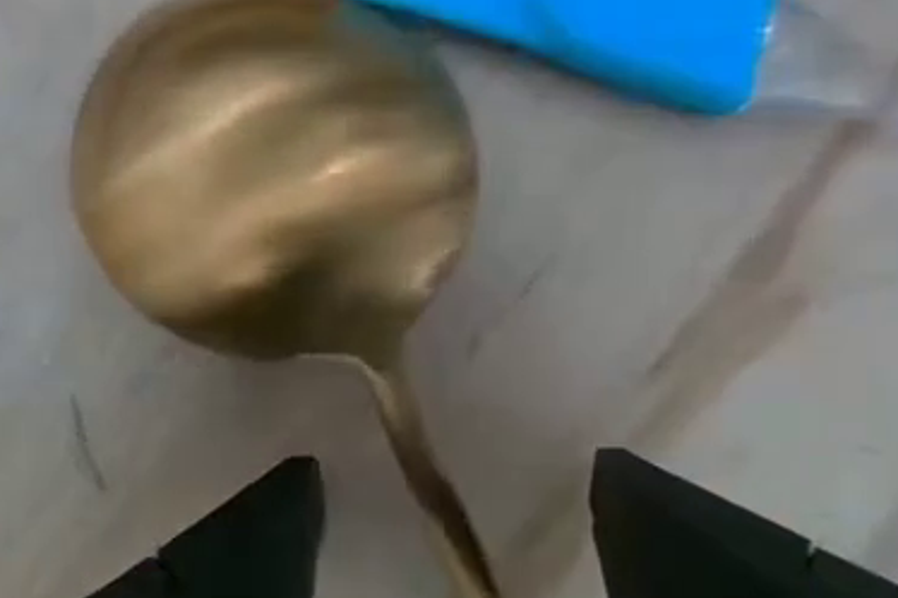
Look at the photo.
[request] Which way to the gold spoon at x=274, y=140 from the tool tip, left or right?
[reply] left
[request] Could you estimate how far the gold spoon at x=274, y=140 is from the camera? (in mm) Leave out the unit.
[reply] 91
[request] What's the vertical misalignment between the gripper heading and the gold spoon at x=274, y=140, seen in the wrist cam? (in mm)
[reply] 47 up
